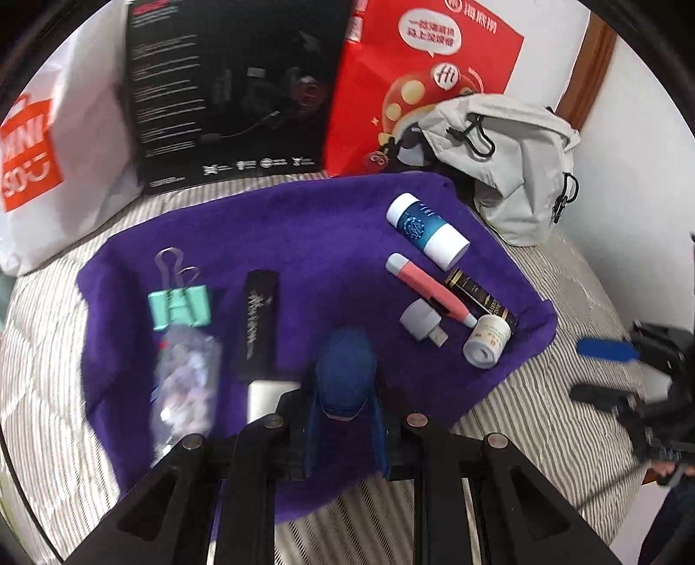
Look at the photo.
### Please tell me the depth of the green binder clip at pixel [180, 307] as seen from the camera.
0.152 meters

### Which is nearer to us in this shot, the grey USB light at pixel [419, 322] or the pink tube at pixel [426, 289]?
The grey USB light

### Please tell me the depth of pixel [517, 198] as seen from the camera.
0.247 meters

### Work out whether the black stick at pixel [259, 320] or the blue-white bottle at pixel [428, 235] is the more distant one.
The blue-white bottle

